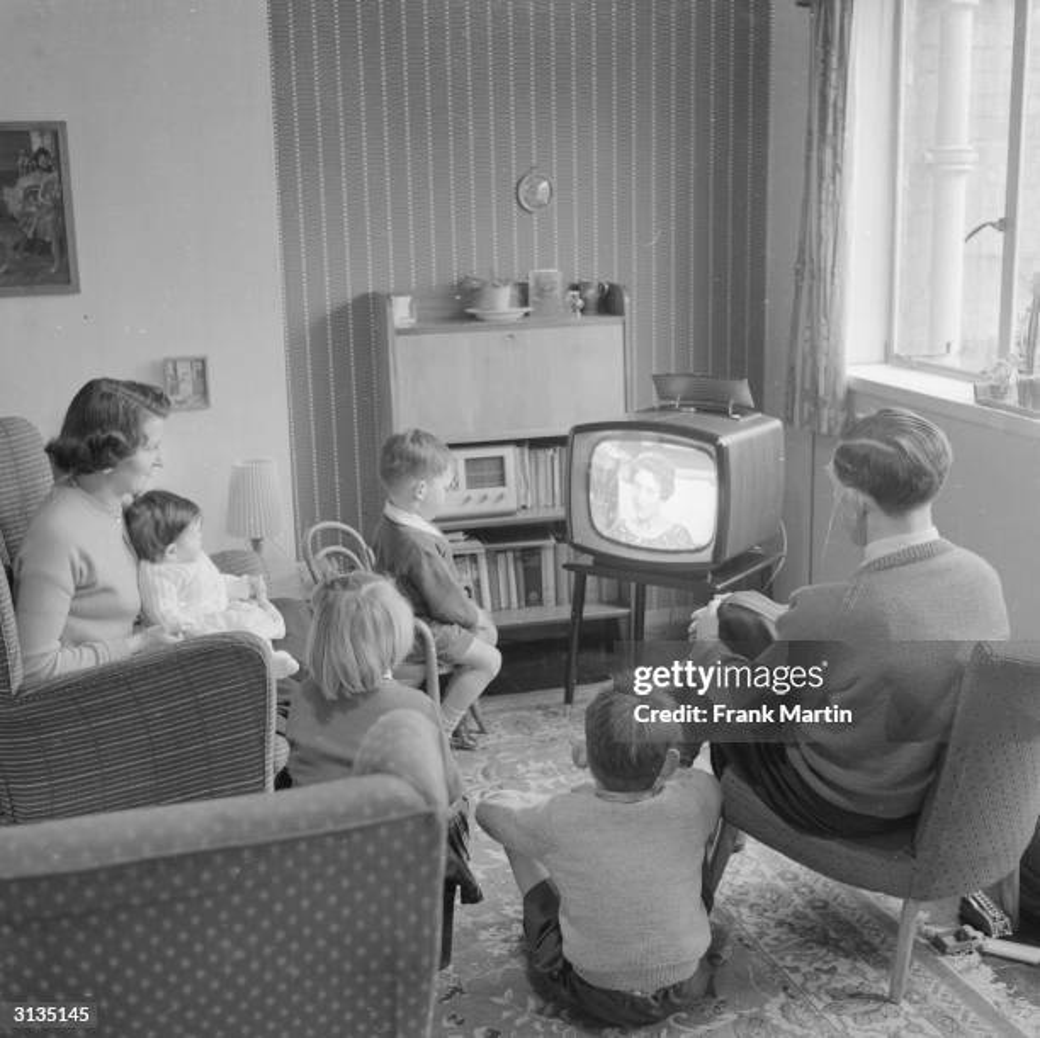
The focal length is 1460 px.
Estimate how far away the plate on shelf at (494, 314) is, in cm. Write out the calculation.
Edge pixels: (466, 313), (530, 312)
Real size ≈ 21.9 cm
Apparent size = sqrt((530 - 466)^2 + (313 - 312)^2) = 64 px
Distance from the camera = focal length * real size / apparent size = 1460 * 21.9 / 64 = 499.6 cm
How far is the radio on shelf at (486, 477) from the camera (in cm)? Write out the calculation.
Edge pixels: (446, 493), (522, 493)
Real size ≈ 25.6 cm
Apparent size = 522 - 446 = 76 px
Distance from the camera = focal length * real size / apparent size = 1460 * 25.6 / 76 = 491.8 cm
